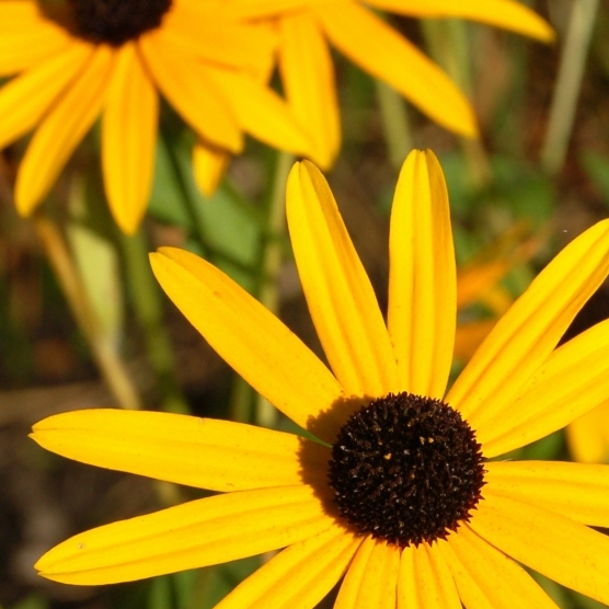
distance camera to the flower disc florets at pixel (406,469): 0.160 meters
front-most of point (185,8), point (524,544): Point (524,544)
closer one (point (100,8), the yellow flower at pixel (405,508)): The yellow flower at pixel (405,508)
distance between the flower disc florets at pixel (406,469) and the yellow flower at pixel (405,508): 0.004 meters
